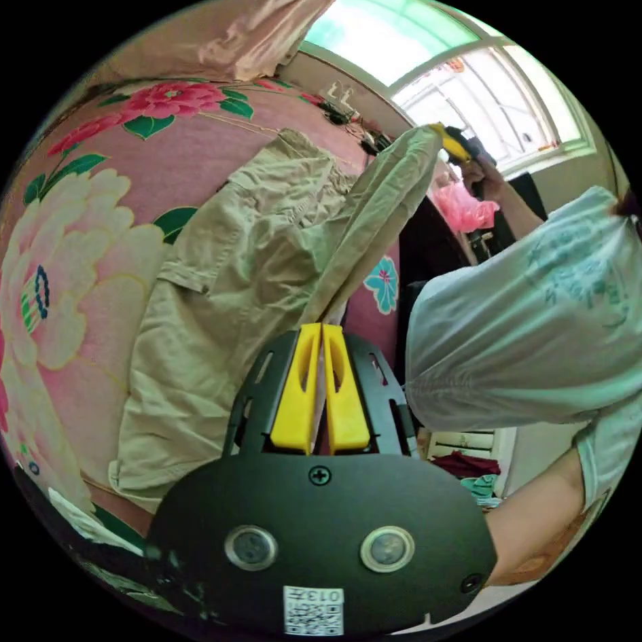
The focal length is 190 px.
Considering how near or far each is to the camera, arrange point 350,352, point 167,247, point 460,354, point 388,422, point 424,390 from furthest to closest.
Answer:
point 424,390 > point 460,354 > point 167,247 > point 350,352 > point 388,422

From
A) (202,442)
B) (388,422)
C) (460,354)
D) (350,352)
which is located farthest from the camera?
(460,354)

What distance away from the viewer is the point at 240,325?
0.241 metres

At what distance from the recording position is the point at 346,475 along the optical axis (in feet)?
0.143

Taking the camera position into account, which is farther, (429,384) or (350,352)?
(429,384)

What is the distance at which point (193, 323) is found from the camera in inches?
8.60

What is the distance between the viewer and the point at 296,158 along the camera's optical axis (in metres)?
0.346

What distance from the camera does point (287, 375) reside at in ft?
0.276

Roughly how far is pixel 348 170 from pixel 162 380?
0.740m

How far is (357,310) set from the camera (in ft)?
1.306

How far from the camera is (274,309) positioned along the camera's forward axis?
0.834ft

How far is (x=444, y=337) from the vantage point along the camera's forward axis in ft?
1.045

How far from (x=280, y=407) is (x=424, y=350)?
374mm

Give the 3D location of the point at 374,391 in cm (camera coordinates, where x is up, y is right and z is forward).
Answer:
(-3.0, 2.3, 7.6)

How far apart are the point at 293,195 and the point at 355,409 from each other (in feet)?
1.178

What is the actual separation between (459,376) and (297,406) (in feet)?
1.103

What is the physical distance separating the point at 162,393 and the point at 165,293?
0.425ft

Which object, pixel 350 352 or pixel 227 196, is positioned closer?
pixel 350 352

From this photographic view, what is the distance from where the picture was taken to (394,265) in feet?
1.739

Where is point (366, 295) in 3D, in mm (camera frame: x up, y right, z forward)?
(59, 103, 426)

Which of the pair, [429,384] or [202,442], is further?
[429,384]

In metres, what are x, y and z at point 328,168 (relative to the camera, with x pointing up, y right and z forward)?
(0.375, 0.018, 0.386)

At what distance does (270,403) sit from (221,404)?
181mm
